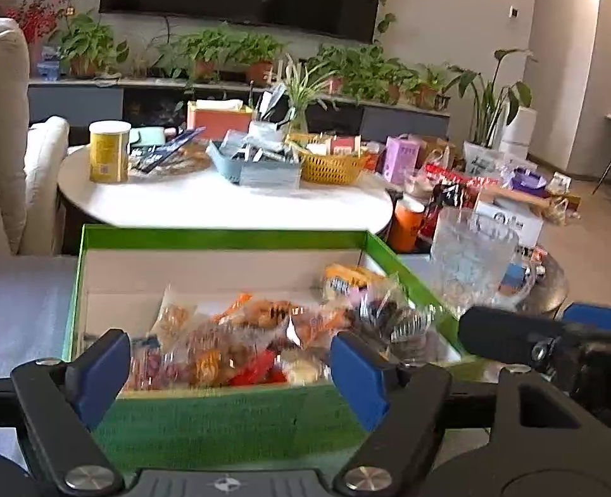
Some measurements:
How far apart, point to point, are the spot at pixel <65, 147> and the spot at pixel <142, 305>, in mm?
approximately 777 mm

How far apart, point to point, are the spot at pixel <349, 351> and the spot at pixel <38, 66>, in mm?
approximately 2527 mm

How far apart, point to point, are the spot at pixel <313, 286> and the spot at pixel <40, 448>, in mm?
approximately 428 mm

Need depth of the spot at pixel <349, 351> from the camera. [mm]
approximately 121 mm

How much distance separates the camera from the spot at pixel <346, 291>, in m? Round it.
approximately 0.42 m

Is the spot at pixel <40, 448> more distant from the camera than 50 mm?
yes

